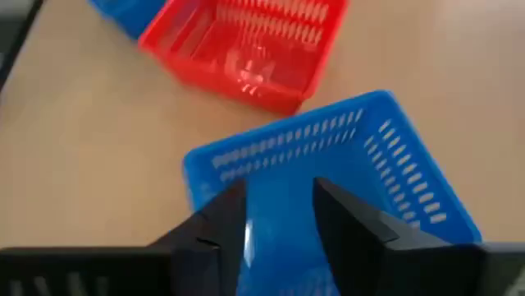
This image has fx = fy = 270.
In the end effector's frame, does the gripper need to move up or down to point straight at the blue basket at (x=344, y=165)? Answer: Move down.
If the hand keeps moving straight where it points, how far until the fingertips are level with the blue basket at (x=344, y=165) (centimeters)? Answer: 11.6cm from the fingertips.
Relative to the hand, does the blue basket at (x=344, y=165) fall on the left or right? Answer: Right, that's it.
